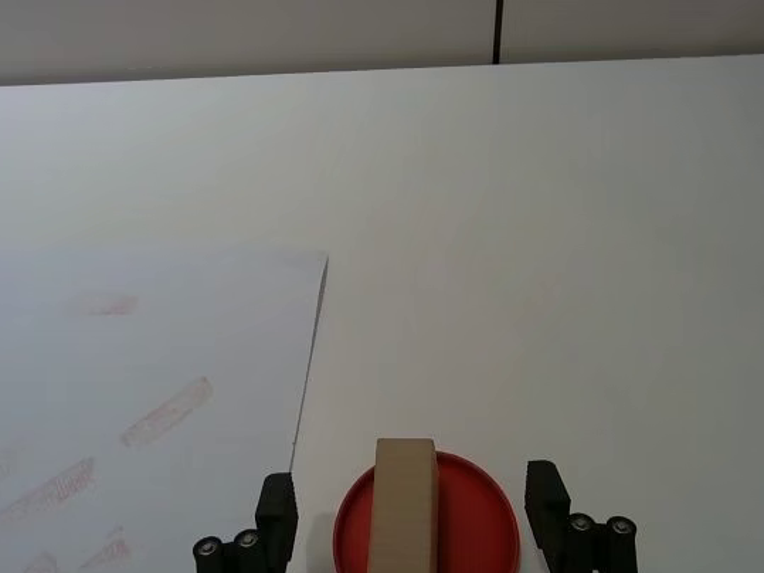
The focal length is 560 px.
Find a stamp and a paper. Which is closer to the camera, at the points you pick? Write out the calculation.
Stamp: pixel (404, 515), depth ≈ 16.8 cm
Paper: pixel (115, 412), depth ≈ 24.5 cm
Comparison: 16.8 < 24.5
Answer: stamp
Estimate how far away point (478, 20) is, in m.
0.355
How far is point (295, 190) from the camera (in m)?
0.319
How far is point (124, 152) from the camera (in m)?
0.347
